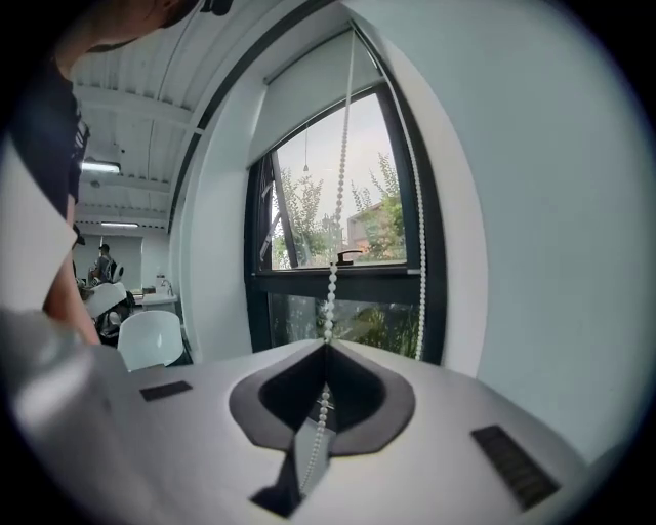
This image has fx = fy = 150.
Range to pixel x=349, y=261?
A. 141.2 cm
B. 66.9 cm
B.
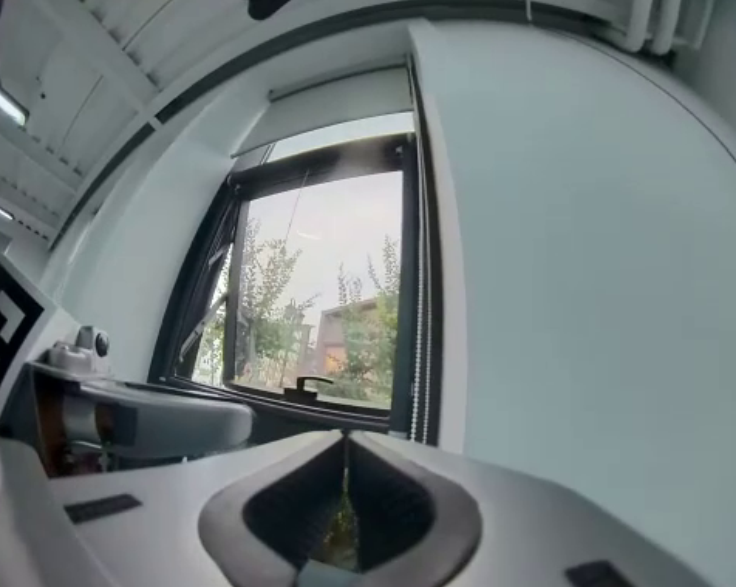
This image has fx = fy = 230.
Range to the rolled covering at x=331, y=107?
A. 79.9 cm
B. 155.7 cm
A.
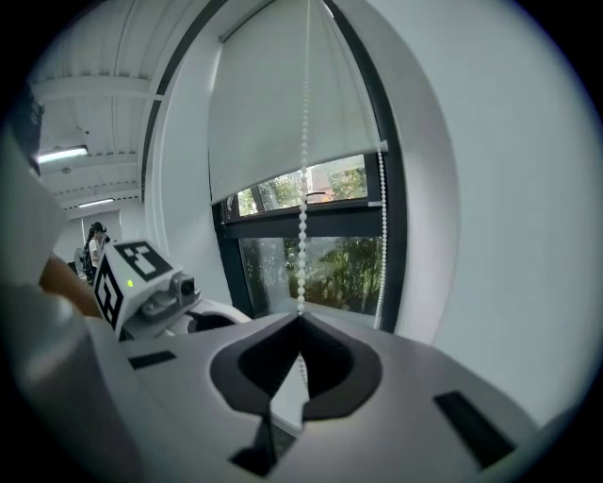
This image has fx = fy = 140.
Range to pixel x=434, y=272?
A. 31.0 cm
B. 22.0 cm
B.
